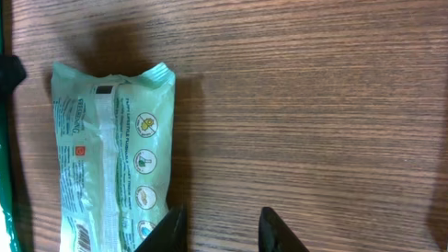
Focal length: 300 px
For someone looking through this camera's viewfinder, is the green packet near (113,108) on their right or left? Left
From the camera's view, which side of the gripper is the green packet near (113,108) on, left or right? Left
